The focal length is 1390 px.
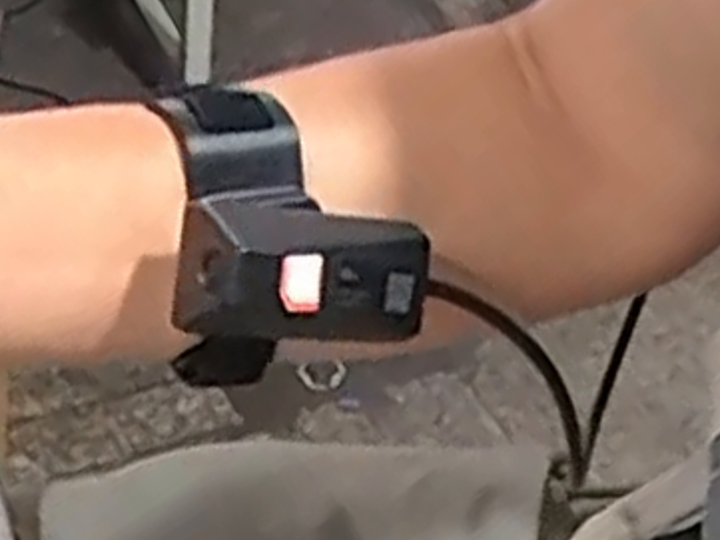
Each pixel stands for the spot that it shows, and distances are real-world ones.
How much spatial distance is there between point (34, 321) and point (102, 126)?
60 mm

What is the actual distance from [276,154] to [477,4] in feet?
6.904

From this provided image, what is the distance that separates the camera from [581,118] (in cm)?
40.9

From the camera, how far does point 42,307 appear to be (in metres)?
0.356

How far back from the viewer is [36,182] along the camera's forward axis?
35.8 centimetres

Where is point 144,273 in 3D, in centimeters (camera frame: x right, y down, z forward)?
(-5.8, 0.1, 37.1)

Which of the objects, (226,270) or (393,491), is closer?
(226,270)

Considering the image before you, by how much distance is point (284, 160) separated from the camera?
39.1cm

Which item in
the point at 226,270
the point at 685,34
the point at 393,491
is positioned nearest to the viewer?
the point at 226,270

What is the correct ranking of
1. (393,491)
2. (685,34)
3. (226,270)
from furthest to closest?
(393,491), (685,34), (226,270)

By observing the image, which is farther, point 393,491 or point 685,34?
point 393,491

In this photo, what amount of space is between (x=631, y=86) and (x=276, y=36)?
1889mm

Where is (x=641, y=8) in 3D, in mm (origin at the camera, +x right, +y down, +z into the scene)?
(78, -73, 389)

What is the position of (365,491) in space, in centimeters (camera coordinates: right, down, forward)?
(0.2, 9.4, 60.3)

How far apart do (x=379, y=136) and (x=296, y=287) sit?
88mm

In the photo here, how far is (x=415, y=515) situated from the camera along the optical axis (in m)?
0.587

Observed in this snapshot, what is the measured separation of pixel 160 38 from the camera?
7.460 feet

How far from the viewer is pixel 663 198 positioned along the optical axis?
42.2 centimetres

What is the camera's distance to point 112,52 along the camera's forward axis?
2.241 meters

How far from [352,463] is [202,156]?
10.51 inches

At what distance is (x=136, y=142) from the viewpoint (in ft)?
1.248

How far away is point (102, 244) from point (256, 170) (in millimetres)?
49
